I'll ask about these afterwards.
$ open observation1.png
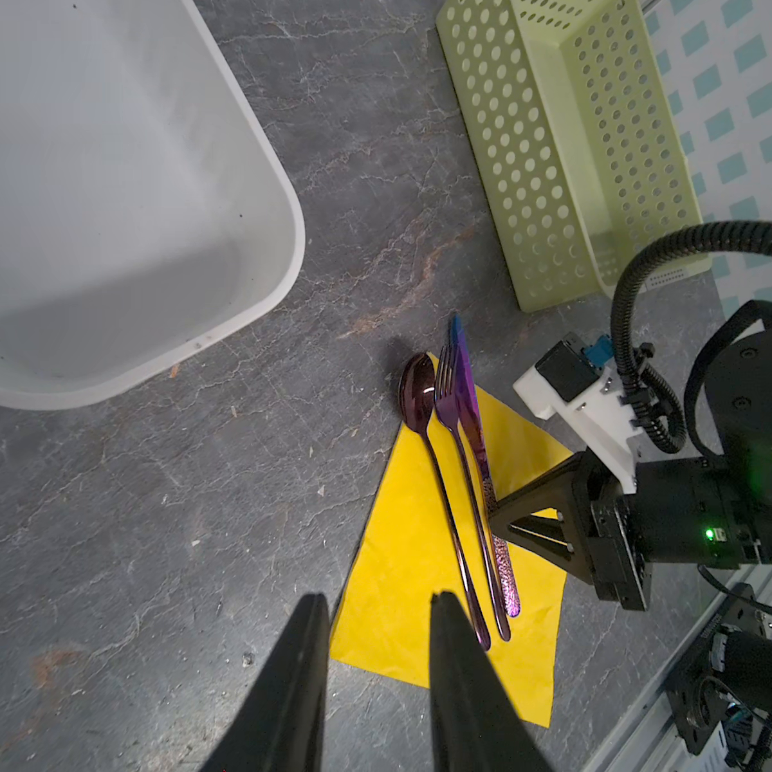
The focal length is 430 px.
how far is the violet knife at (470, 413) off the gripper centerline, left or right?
Right 76 millimetres.
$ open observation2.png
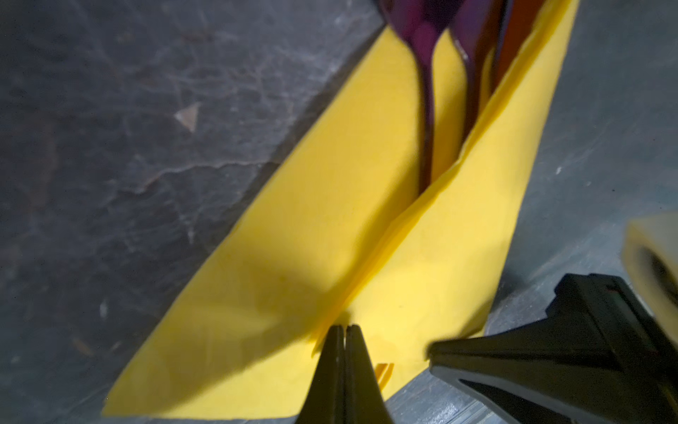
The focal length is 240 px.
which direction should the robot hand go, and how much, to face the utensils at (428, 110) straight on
Right 29 millimetres, then up 79 millimetres.
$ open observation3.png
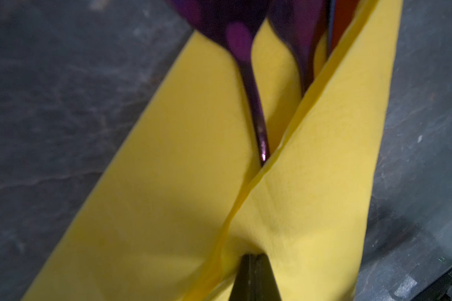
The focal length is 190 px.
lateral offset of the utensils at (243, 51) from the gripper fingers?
Left 2 millimetres.
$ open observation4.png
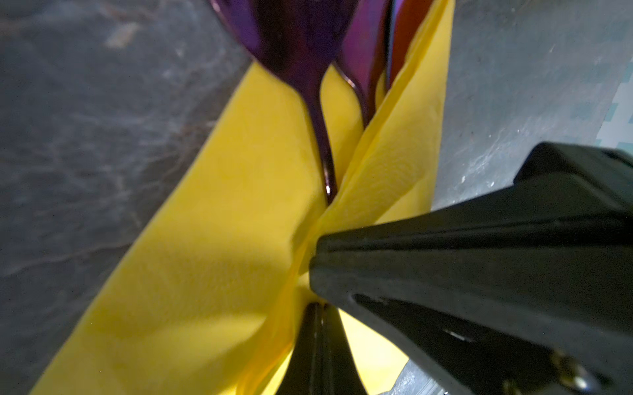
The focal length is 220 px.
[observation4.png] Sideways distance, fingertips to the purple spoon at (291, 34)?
Left 7 millimetres.
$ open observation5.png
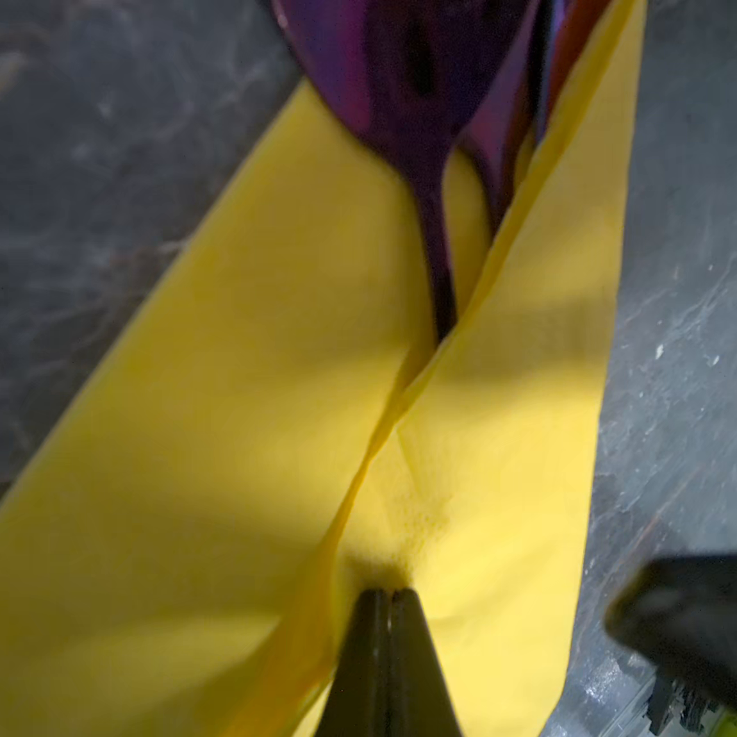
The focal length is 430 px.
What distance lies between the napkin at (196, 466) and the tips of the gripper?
56 millimetres.
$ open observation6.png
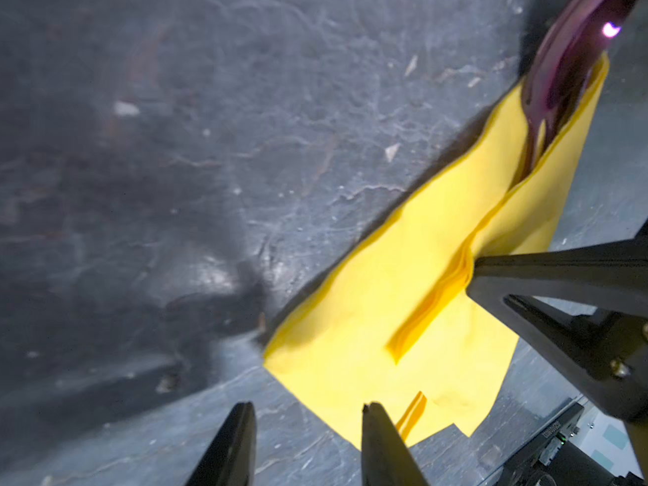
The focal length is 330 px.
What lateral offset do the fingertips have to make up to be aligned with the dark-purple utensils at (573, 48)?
Right 100 millimetres.
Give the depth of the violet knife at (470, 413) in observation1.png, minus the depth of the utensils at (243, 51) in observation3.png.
278 millimetres.
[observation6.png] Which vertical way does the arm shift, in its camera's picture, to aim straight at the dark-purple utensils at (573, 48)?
Up.
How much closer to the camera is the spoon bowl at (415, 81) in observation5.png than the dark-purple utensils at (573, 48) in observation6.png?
61 millimetres.
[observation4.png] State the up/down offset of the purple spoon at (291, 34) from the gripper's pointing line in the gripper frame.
Up 96 millimetres.
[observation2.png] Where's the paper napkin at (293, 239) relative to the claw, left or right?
Left.
